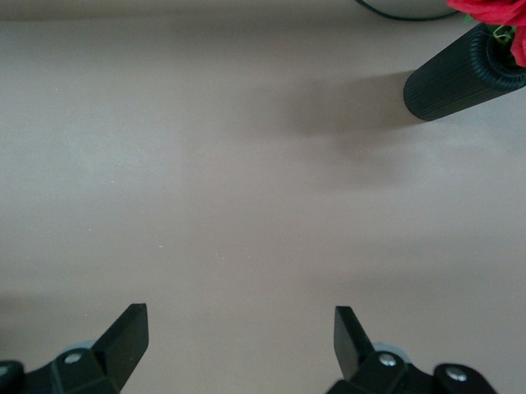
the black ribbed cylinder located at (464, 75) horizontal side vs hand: right
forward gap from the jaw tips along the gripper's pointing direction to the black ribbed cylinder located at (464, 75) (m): 0.259
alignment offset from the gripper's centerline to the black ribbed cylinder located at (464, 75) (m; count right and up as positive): [0.268, 0.187]
